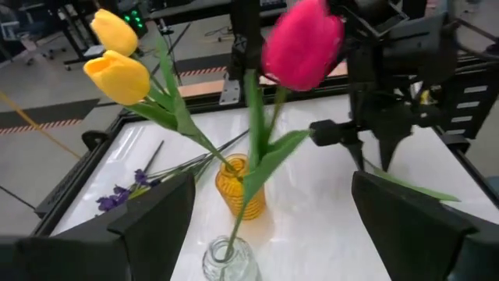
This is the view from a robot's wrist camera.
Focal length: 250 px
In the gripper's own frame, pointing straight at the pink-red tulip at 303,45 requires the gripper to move up.
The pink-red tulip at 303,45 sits 7.2 cm from the gripper's fingertips.
